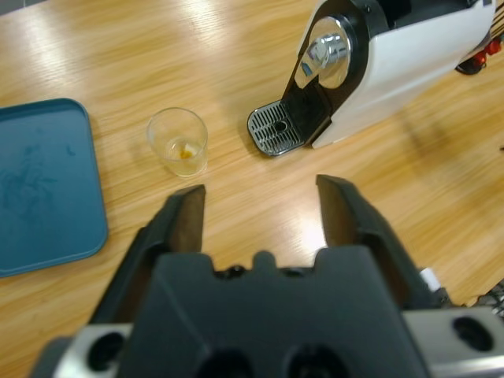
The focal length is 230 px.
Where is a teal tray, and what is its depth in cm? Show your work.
Pixel: (43, 190)
Opposite edges: (53, 100), (53, 265)
Span in pixels = 265 − 100 = 165 px
Real span ≈ 23.9 cm
Depth = focal length × real span / span in pixels = 230 × 23.9 / 165 = 33.3 cm
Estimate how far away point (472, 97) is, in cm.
48.9
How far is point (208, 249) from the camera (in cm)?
35.2
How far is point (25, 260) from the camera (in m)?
0.31
